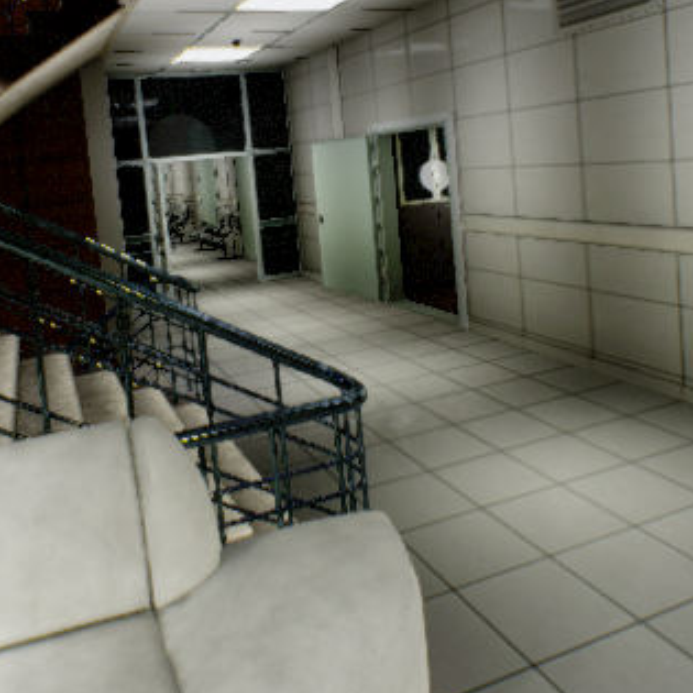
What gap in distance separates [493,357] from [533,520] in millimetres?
2718

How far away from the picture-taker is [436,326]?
749 cm

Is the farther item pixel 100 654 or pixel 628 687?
pixel 628 687

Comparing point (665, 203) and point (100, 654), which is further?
point (665, 203)

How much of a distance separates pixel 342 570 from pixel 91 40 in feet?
17.2

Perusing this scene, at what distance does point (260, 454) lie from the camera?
470 cm

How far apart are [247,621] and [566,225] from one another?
4.44 m

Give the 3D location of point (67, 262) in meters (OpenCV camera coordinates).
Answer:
(-0.98, -0.30, 2.37)

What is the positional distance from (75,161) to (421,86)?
3.98 metres

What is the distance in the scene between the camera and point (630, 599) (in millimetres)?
3139

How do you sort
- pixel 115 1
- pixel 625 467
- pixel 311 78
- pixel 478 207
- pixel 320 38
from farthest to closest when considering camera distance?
1. pixel 311 78
2. pixel 320 38
3. pixel 478 207
4. pixel 115 1
5. pixel 625 467

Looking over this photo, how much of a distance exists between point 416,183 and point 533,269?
3.06m

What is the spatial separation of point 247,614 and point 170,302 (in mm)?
1071

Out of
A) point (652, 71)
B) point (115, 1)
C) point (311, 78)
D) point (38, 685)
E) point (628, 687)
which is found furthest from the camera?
point (311, 78)

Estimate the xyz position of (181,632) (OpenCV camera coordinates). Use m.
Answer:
(-0.46, 0.74, 2.06)

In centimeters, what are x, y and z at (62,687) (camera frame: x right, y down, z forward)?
(-70, 80, 185)

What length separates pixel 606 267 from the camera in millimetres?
5441

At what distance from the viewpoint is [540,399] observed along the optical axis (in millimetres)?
5303

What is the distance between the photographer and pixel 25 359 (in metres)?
4.60

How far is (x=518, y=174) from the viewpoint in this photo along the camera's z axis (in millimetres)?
6070

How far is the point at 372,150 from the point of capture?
8.26 meters

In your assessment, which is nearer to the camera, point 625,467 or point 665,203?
point 625,467

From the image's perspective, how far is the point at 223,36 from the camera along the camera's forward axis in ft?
23.7
